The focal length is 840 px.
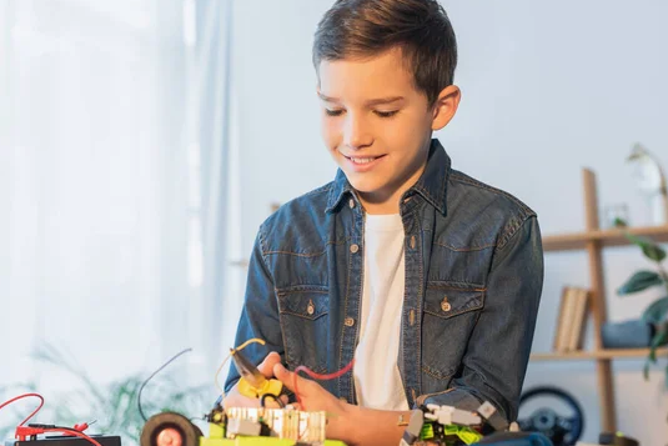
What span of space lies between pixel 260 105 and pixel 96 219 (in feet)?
4.13

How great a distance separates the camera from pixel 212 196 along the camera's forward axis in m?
4.08

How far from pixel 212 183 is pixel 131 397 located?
1.36m

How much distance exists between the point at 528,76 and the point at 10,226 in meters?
2.25

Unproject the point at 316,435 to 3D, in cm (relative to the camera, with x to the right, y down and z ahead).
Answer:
(-2, 19, 77)

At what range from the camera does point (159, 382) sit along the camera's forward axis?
361 centimetres

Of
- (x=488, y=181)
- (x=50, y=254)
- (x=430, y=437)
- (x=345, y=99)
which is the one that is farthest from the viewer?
(x=488, y=181)

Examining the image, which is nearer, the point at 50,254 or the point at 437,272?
the point at 437,272

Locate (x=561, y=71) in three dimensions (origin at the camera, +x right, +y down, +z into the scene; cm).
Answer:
(99, -66, 370)

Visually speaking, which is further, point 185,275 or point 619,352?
point 185,275

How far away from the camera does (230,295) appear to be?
417cm

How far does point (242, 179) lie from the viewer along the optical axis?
4301mm

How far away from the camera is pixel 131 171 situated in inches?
141

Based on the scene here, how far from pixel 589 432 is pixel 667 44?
164 centimetres

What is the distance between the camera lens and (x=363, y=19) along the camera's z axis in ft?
4.02

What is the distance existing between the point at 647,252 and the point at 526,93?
98 cm

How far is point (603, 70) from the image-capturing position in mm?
3639

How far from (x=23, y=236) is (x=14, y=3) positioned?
848 mm

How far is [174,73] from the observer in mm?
3926

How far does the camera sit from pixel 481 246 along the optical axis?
4.13 ft

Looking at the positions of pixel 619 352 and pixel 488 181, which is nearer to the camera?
pixel 619 352

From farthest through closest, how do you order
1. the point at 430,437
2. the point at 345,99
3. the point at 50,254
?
the point at 50,254 > the point at 345,99 > the point at 430,437

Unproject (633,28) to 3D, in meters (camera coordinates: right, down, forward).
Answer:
(1.27, -0.83, 3.60)
